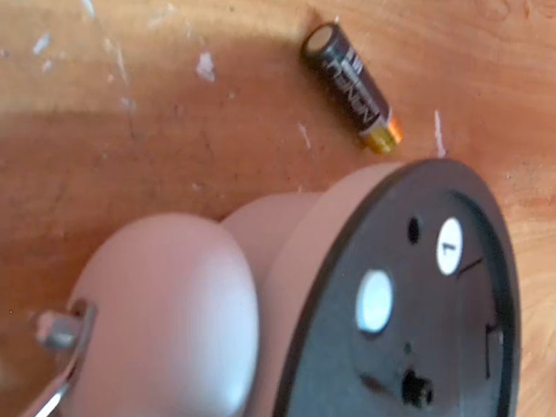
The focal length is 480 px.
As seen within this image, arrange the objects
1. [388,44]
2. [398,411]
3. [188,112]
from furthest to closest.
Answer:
[388,44]
[188,112]
[398,411]

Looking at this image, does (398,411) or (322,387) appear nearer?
(322,387)

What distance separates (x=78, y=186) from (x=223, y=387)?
0.179 feet

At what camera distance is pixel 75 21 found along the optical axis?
4.13 inches

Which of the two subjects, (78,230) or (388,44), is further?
(388,44)

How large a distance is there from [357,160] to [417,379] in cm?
9.0

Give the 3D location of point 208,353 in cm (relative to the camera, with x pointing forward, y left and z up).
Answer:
(7.9, 1.2, -2.3)

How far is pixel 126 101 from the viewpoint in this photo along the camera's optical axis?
4.47 inches

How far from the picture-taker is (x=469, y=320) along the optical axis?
132mm

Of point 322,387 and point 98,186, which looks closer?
point 322,387

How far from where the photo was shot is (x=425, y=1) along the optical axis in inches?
8.62

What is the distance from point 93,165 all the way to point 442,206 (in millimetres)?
82

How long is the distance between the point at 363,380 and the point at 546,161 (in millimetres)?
309

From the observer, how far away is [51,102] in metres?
0.101

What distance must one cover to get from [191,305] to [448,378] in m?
0.078

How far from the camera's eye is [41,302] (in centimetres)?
9.8

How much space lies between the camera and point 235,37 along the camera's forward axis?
0.457 ft

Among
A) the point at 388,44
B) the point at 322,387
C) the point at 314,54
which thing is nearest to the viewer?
the point at 322,387

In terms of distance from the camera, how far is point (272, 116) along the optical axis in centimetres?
15.0

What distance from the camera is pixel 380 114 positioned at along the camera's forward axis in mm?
170

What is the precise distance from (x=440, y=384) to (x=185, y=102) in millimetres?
94

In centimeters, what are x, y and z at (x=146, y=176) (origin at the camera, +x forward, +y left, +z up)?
(11.8, 3.3, 0.7)

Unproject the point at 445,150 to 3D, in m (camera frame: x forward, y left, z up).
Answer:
(0.237, -0.079, 0.025)
